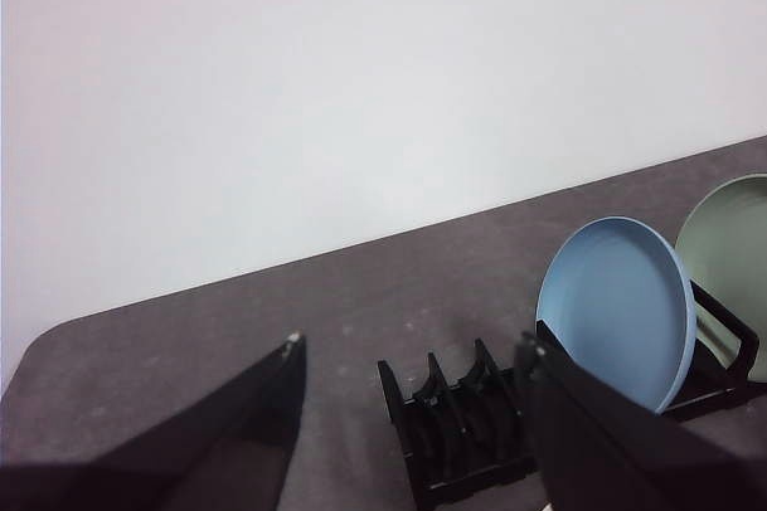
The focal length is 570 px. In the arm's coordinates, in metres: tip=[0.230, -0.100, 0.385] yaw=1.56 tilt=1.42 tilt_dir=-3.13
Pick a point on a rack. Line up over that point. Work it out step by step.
Rack: at (454, 438)
Going straight down, the gripper lands: below the picture
Offset right in the picture ≈ -0.005 m
Offset up in the picture ≈ 0.279 m
Picture right, in the arm's axes = (cos(yaw), sin(yaw)) = (cos(1.56), sin(1.56)) = (0.011, 1.000)
Picture up, in the arm's axes = (-sin(yaw), cos(yaw)) = (-1.000, 0.011)
Move = offset right · picture right + offset up · picture up = -0.005 · (0.011, 1.000) + 0.279 · (-1.000, 0.011) = (-0.279, -0.002) m
Goal = tip + move = (0.230, -0.100) + (-0.279, -0.002) = (-0.049, -0.102) m
Distance to move = √((-0.279)² + (-0.002)²) = 0.279 m
Lined up to begin with (within 0.02 m)? 0.279 ≥ 0.02, so no
